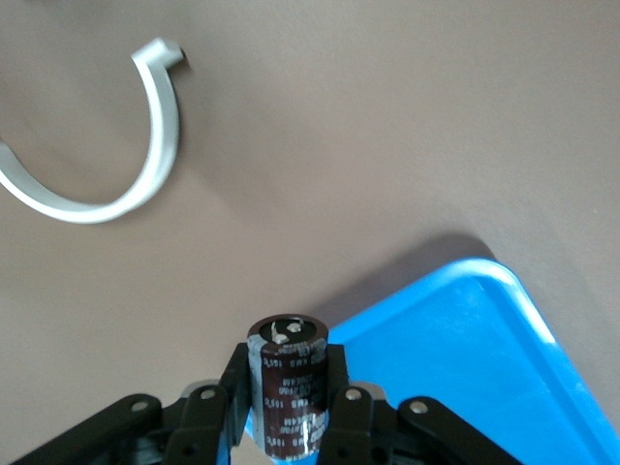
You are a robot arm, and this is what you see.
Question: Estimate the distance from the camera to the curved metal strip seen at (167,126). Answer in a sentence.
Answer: The depth of the curved metal strip seen at (167,126) is 270 millimeters.

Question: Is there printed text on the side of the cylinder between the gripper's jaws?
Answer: Yes, there is.

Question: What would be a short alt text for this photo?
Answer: Black gripper holding a brown capacitor near a blue tray

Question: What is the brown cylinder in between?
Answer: The black gripper's two jaws

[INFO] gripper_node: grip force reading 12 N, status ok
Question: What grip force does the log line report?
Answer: The log line reports a grip force of 12 N.

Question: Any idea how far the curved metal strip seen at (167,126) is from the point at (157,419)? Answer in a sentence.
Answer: The Euclidean distance from the curved metal strip seen at (167,126) to the point at (157,419) measures 218 millimeters.

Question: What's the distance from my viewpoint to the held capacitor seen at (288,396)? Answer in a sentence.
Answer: The camera depth at the held capacitor seen at (288,396) is 128 millimeters.

